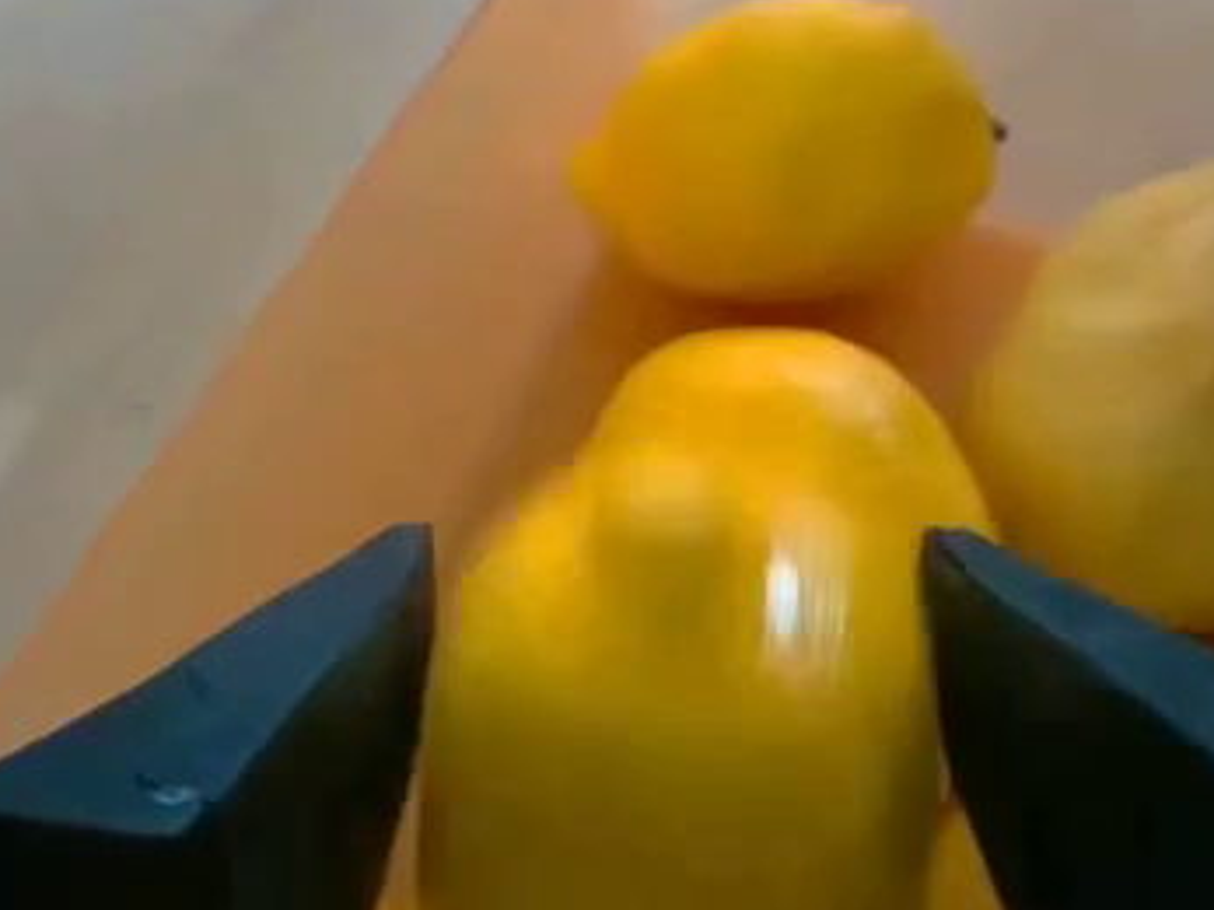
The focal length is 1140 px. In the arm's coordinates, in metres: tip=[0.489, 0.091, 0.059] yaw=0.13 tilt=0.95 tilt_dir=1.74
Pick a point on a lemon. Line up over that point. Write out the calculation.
Lemon: at (676, 666)
Going straight down, the gripper lands at: (688, 576)
Error right in the picture ≈ -0.002 m
Error up in the picture ≈ -0.015 m
Picture right, in the arm's axes = (cos(yaw), sin(yaw)) = (cos(0.13), sin(0.13)) = (0.992, 0.130)
Picture up, in the arm's axes = (-sin(yaw), cos(yaw)) = (-0.130, 0.992)
Move = error right × picture right + error up × picture up = -0.002 × (0.992, 0.130) + (-0.015) × (-0.130, 0.992) = (0.000, -0.015) m
New position = tip + move = (0.489, 0.091) + (0.000, -0.015) = (0.489, 0.076) m
Length of the move = √(0.000² + (-0.015)²) = 0.015 m
Lined up to begin with (within 0.02 m)? 0.015 < 0.02, so yes
